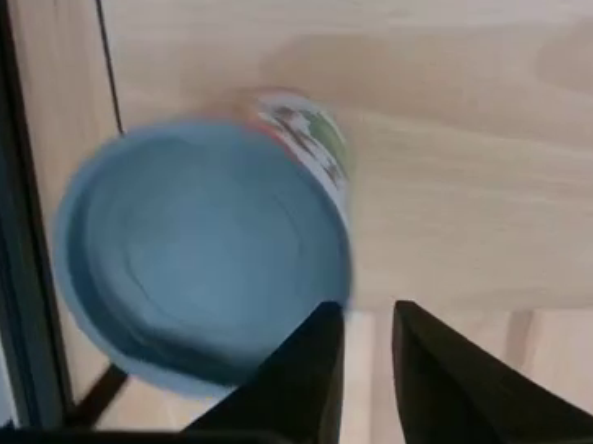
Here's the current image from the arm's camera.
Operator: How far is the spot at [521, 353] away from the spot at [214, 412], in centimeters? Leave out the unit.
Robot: 22.3
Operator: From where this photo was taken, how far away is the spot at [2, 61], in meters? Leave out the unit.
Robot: 0.220
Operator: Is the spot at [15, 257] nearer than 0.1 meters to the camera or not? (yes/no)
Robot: no
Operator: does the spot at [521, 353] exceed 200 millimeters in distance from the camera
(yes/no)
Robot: yes
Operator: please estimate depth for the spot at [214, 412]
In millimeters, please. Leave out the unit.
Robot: 63
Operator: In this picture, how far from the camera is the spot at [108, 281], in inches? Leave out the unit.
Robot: 5.0
